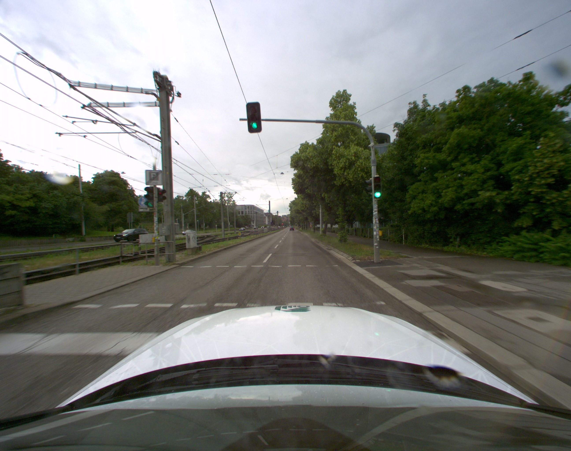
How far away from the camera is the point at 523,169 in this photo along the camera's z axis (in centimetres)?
790

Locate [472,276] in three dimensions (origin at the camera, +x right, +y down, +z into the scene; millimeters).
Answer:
(4802, 1344, 5603)

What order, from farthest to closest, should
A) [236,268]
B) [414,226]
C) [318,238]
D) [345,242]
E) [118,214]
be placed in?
[118,214] > [318,238] > [345,242] > [414,226] > [236,268]

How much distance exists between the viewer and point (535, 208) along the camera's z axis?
7.36 m

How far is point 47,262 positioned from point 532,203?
21030mm

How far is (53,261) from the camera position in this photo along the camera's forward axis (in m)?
10.3

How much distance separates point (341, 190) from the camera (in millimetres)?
15585

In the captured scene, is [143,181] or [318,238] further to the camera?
[318,238]

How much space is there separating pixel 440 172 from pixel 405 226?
14.3ft

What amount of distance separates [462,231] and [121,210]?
53756 mm

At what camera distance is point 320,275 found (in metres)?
6.67

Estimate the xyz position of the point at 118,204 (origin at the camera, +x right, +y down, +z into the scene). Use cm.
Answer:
(-3459, -404, 4325)

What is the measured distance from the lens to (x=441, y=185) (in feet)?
32.3

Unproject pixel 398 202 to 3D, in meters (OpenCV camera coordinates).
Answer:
(7.29, -1.41, 14.26)

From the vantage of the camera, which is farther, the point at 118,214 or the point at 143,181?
the point at 118,214

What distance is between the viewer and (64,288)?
536 cm

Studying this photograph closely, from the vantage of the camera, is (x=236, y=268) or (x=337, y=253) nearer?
(x=236, y=268)

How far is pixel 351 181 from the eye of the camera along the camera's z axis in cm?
1272

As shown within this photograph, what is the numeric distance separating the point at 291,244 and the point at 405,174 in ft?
31.3

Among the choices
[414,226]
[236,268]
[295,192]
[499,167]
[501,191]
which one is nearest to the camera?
[236,268]

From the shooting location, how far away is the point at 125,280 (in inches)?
242

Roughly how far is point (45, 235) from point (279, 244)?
31.4 m

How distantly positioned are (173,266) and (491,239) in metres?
13.0
